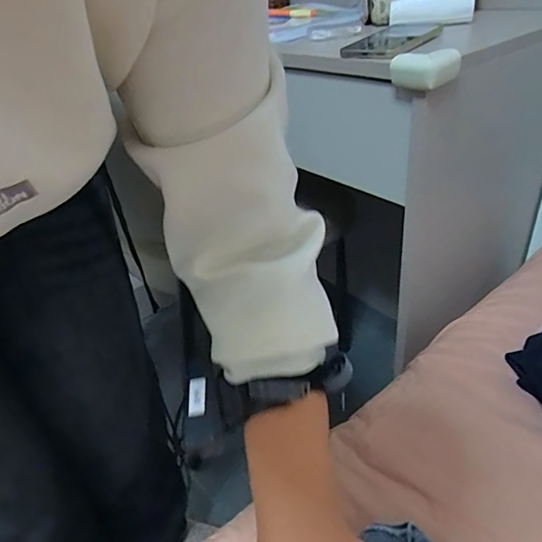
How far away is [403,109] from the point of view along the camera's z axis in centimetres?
53.4

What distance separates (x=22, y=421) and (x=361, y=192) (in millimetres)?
521

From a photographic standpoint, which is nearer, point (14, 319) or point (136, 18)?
point (136, 18)

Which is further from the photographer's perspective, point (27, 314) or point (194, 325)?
point (194, 325)

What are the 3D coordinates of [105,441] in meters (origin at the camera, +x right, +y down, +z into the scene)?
(-0.192, 0.198, 0.527)

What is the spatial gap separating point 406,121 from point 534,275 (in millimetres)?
323

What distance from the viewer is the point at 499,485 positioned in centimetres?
43.2

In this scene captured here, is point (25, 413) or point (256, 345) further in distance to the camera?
point (25, 413)

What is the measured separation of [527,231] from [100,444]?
2.535 ft

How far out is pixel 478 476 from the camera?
1.447 ft

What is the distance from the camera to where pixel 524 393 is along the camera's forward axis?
0.52 metres

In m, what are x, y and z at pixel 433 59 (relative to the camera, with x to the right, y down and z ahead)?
(0.167, -0.218, 0.468)

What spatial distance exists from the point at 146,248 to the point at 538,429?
2.151 ft

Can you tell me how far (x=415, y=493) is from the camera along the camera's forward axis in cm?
43.5

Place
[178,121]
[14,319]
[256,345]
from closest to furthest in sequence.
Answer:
[178,121] → [256,345] → [14,319]

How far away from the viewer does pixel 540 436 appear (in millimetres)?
460

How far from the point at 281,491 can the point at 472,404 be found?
0.30 meters

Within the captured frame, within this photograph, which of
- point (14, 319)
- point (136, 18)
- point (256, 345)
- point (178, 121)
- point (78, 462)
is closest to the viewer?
point (136, 18)

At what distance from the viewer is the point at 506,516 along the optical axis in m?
0.41

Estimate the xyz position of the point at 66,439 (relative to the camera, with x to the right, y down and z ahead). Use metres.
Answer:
(-0.229, 0.189, 0.508)

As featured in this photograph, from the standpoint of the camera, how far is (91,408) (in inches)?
19.76

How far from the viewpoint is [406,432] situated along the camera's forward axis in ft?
1.63

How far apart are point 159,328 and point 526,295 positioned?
0.64 m
